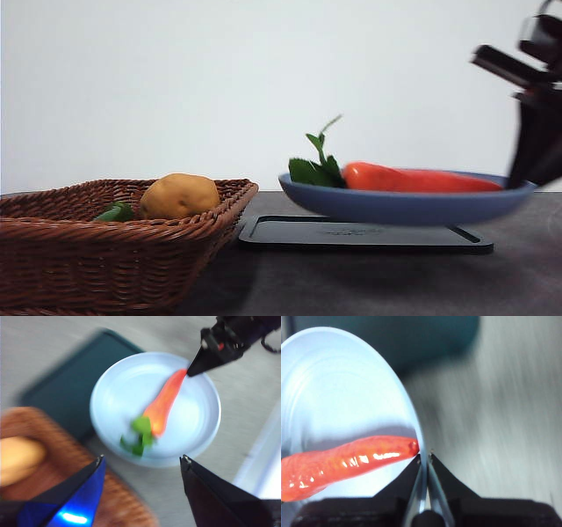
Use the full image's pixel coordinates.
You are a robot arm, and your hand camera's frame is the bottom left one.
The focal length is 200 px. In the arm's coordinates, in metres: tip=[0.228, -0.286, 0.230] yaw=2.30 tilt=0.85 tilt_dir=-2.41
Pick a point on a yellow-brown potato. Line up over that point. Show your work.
Yellow-brown potato: pixel (19, 454)
Where the gripper would land: (146, 506)
Gap right in the picture ≈ -0.178 m
Gap up in the picture ≈ 0.062 m
Picture right, in the arm's axes = (cos(yaw), sin(yaw)) = (cos(2.30), sin(2.30)) = (-0.666, 0.746)
Picture up, in the arm's axes = (-sin(yaw), cos(yaw)) = (-0.746, -0.666)
Move = gap right × picture right + gap up × picture up = -0.178 × (-0.666, 0.746) + 0.062 × (-0.746, -0.666) = (0.072, -0.174) m
New position = tip + move = (0.228, -0.286) + (0.072, -0.174) = (0.300, -0.460) m
Distance to move = √(0.072² + (-0.174)²) = 0.188 m
Lined up before moving (within 0.02 m)? 0.188 ≥ 0.02, so no
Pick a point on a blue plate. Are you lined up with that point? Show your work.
Blue plate: pixel (127, 382)
Where the gripper would land: (146, 506)
Gap right in the picture ≈ -0.032 m
Gap up in the picture ≈ 0.211 m
Picture right, in the arm's axes = (cos(yaw), sin(yaw)) = (cos(2.30), sin(2.30)) = (-0.666, 0.746)
Picture up, in the arm's axes = (-sin(yaw), cos(yaw)) = (-0.746, -0.666)
Move = gap right × picture right + gap up × picture up = -0.032 × (-0.666, 0.746) + 0.211 × (-0.746, -0.666) = (-0.136, -0.164) m
New position = tip + move = (0.228, -0.286) + (-0.136, -0.164) = (0.092, -0.450) m
Distance to move = √((-0.136)² + (-0.164)²) = 0.213 m
Lined up (within 0.02 m)? 0.213 ≥ 0.02, so no
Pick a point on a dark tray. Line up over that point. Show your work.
Dark tray: pixel (62, 391)
Where the gripper would land: (146, 506)
Gap right in the picture ≈ -0.166 m
Gap up in the picture ≈ 0.214 m
Picture right, in the arm's axes = (cos(yaw), sin(yaw)) = (cos(2.30), sin(2.30)) = (-0.666, 0.746)
Picture up, in the arm's axes = (-sin(yaw), cos(yaw)) = (-0.746, -0.666)
Move = gap right × picture right + gap up × picture up = -0.166 × (-0.666, 0.746) + 0.214 × (-0.746, -0.666) = (-0.049, -0.266) m
New position = tip + move = (0.228, -0.286) + (-0.049, -0.266) = (0.179, -0.552) m
Distance to move = √((-0.049)² + (-0.266)²) = 0.270 m
Lined up before moving (within 0.02 m)? 0.270 ≥ 0.02, so no
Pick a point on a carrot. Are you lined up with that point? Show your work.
Carrot: pixel (164, 401)
Where the gripper would land: (146, 506)
Gap right in the picture ≈ 0.034 m
Gap up in the picture ≈ 0.156 m
Picture right, in the arm's axes = (cos(yaw), sin(yaw)) = (cos(2.30), sin(2.30)) = (-0.666, 0.746)
Picture up, in the arm's axes = (-sin(yaw), cos(yaw)) = (-0.746, -0.666)
Move = gap right × picture right + gap up × picture up = 0.034 × (-0.666, 0.746) + 0.156 × (-0.746, -0.666) = (-0.139, -0.079) m
New position = tip + move = (0.228, -0.286) + (-0.139, -0.079) = (0.089, -0.365) m
Distance to move = √((-0.139)² + (-0.079)²) = 0.160 m
Lined up (within 0.02 m)? 0.160 ≥ 0.02, so no
